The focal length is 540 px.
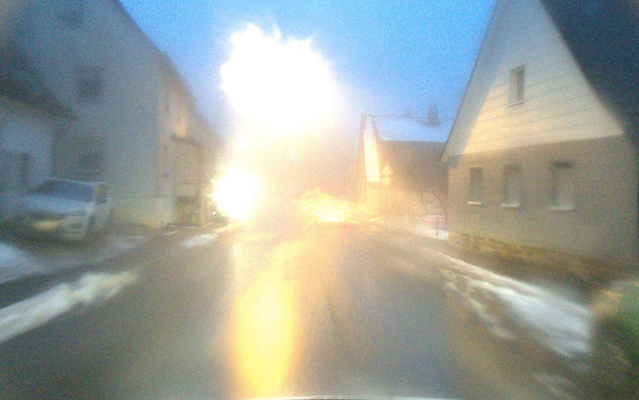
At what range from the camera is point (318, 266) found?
12.1m

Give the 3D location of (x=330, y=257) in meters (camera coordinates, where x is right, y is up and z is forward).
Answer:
(0.16, -1.48, 13.81)

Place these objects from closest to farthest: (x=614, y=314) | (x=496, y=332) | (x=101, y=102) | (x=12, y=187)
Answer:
(x=614, y=314) < (x=496, y=332) < (x=12, y=187) < (x=101, y=102)

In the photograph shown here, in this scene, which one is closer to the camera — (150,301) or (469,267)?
(150,301)

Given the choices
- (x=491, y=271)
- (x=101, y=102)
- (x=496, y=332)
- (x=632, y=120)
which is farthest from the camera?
(x=101, y=102)

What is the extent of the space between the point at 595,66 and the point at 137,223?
17073 millimetres

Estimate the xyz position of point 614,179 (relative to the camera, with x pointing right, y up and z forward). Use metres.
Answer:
(5.39, 0.30, 9.97)

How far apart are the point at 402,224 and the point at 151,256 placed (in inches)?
716

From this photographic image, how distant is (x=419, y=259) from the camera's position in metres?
13.8

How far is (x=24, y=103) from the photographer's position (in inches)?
652

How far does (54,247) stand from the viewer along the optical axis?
1354 cm

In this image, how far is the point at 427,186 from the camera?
97.9 ft

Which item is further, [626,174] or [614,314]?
[626,174]

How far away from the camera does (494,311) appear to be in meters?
7.53

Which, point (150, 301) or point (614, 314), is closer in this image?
point (614, 314)

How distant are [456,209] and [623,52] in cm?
669

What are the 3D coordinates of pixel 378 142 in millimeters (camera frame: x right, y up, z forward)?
(3793, 3605, 37747)

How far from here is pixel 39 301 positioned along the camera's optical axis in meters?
6.90

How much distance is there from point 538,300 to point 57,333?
21.7 ft

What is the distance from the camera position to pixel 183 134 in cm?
2816

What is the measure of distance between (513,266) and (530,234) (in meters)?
1.07

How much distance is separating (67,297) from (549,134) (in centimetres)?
1005

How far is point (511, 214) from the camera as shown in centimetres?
1347
